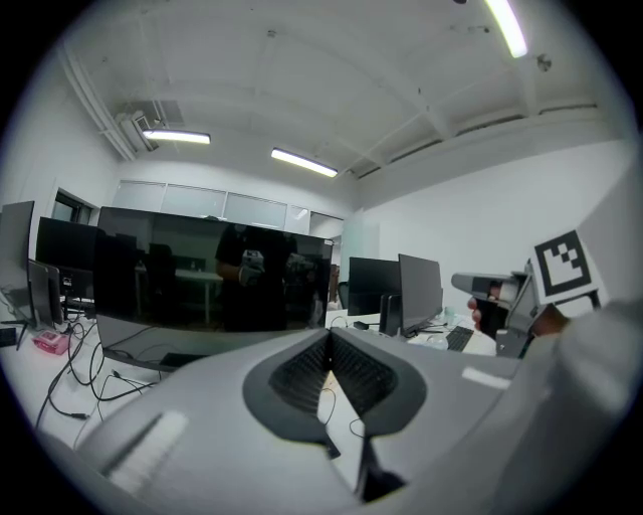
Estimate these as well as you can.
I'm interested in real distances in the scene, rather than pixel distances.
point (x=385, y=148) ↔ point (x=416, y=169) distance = 0.81 meters
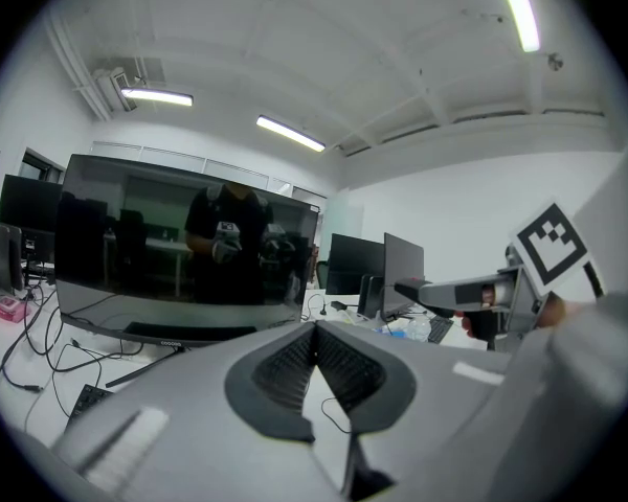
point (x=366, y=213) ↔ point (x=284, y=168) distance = 1.83 meters
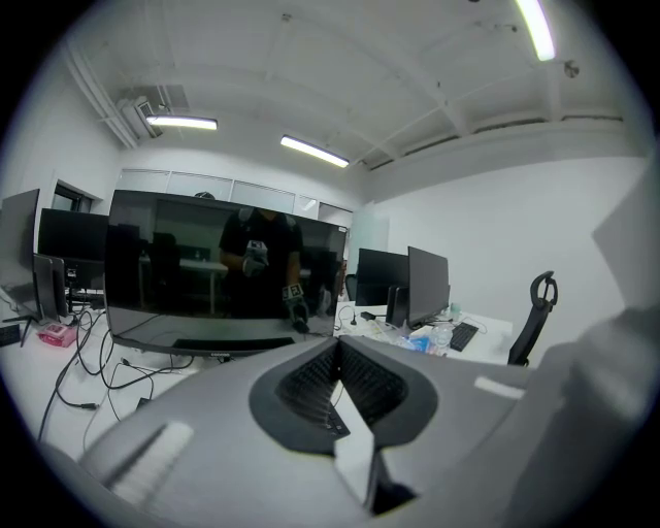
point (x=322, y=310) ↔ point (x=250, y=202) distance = 2.73 meters
